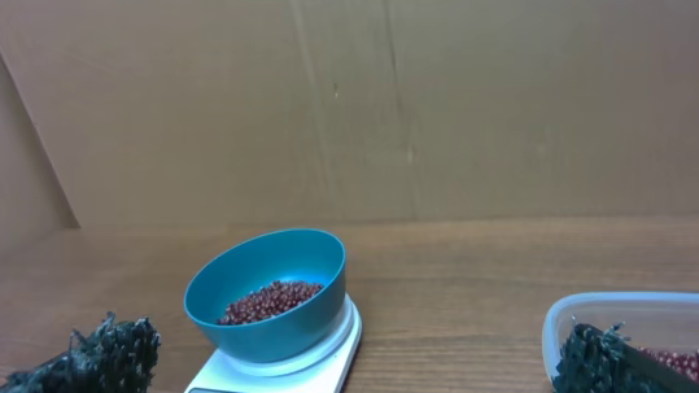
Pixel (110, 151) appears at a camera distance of 857 millimeters.
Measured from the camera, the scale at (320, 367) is 405 millimeters away.
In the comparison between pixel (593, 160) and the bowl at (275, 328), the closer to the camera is the bowl at (275, 328).
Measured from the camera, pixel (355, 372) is 422 millimeters away.
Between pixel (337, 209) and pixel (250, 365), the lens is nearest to pixel (250, 365).
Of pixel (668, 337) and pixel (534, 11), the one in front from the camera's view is pixel (668, 337).
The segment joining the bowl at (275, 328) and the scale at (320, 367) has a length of 71 millimeters.
